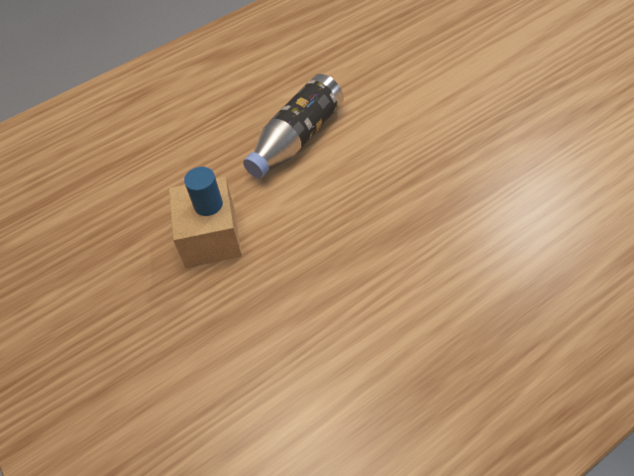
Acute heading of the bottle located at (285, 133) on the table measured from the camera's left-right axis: 55 degrees
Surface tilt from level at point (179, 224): 0 degrees
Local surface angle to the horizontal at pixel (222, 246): 90 degrees
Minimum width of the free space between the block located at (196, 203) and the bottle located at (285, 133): 4.4 centimetres
